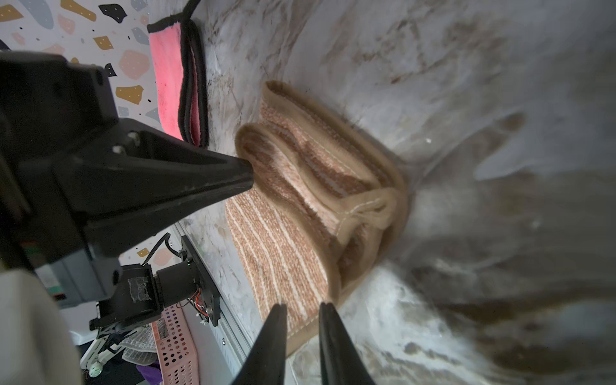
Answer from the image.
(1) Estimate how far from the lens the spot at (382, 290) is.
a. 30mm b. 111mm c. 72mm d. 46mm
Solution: b.
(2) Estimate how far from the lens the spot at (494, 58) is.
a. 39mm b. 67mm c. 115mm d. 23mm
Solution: b.
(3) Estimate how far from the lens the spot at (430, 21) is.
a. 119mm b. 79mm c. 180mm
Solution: b.
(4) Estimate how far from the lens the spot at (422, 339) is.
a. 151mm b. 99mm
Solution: b.
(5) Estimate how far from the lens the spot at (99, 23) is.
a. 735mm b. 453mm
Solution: b.
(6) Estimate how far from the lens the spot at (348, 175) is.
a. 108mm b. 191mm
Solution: a.
